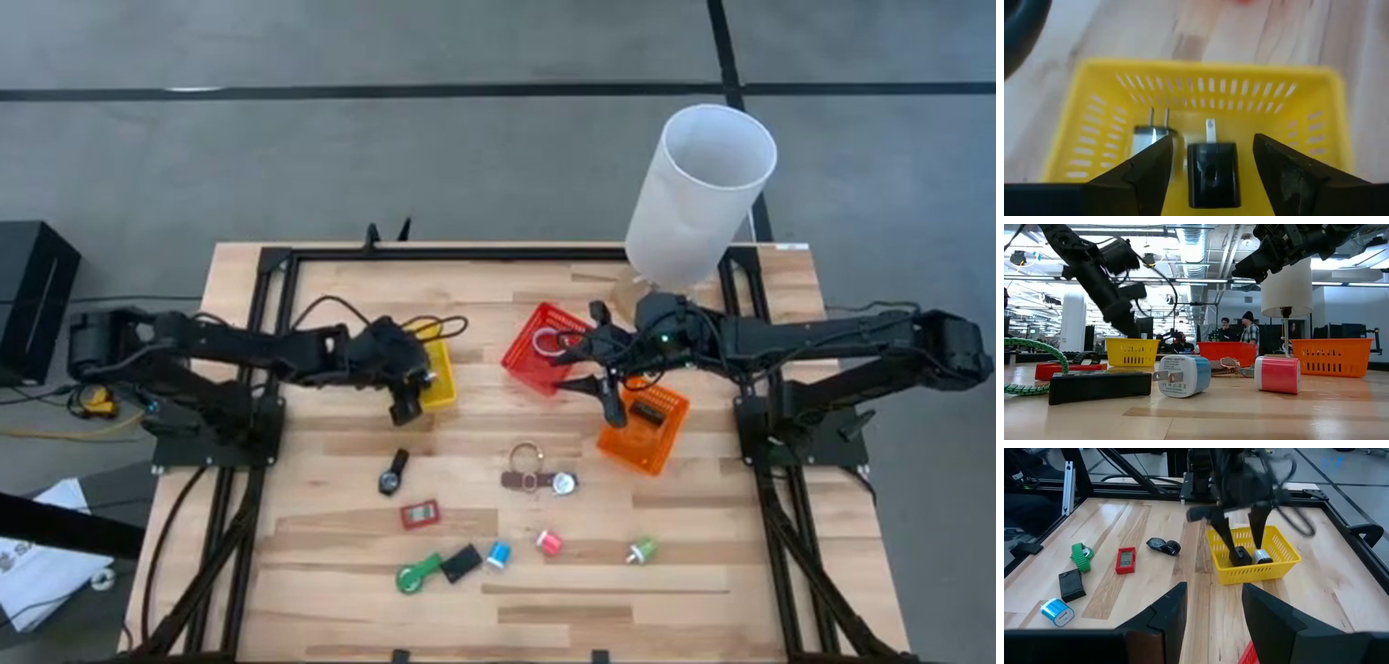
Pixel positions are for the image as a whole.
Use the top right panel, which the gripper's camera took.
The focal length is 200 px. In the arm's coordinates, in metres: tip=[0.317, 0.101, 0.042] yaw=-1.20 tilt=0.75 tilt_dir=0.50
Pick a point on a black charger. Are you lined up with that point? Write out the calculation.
Black charger: pixel (1211, 174)
Spot straight below the gripper: (1216, 148)
Gap right in the picture ≈ -0.004 m
Gap up in the picture ≈ -0.016 m
Picture right, in the arm's axes = (cos(yaw), sin(yaw)) = (cos(-1.20), sin(-1.20)) = (0.362, -0.932)
Picture up, in the arm's axes = (-sin(yaw), cos(yaw)) = (0.932, 0.362)
Move = gap right · picture right + gap up · picture up = -0.004 · (0.362, -0.932) + (-0.016) · (0.932, 0.362) = (-0.016, -0.002) m
Goal = tip + move = (0.317, 0.101) + (-0.016, -0.002) = (0.301, 0.099) m
Distance to move = √((-0.016)² + (-0.002)²) = 0.016 m
Lined up (within 0.02 m)? 0.016 < 0.02, so yes
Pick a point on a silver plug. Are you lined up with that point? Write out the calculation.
Silver plug: pixel (1151, 133)
Spot straight below the gripper: (1216, 148)
Gap right in the picture ≈ -0.042 m
Gap up in the picture ≈ 0.010 m
Picture right, in the arm's axes = (cos(yaw), sin(yaw)) = (cos(-1.20), sin(-1.20)) = (0.362, -0.932)
Picture up, in the arm's axes = (-sin(yaw), cos(yaw)) = (0.932, 0.362)
Move = gap right · picture right + gap up · picture up = -0.042 · (0.362, -0.932) + 0.010 · (0.932, 0.362) = (-0.006, 0.043) m
Goal = tip + move = (0.317, 0.101) + (-0.006, 0.043) = (0.311, 0.144) m
Distance to move = √((-0.006)² + 0.043²) = 0.043 m
Lined up (within 0.02 m)? 0.043 ≥ 0.02, so no
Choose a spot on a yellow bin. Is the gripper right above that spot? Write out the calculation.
Yellow bin: pixel (1095, 90)
Spot straight below the gripper: (1216, 148)
Gap right in the picture ≈ -0.079 m
Gap up in the picture ≈ 0.037 m
Picture right, in the arm's axes = (cos(yaw), sin(yaw)) = (cos(-1.20), sin(-1.20)) = (0.362, -0.932)
Picture up, in the arm's axes = (-sin(yaw), cos(yaw)) = (0.932, 0.362)
Move = gap right · picture right + gap up · picture up = -0.079 · (0.362, -0.932) + 0.037 · (0.932, 0.362) = (0.006, 0.087) m
Goal = tip + move = (0.317, 0.101) + (0.006, 0.087) = (0.323, 0.188) m
Distance to move = √(0.006² + 0.087²) = 0.087 m
Lined up (within 0.02 m)? 0.087 ≥ 0.02, so no
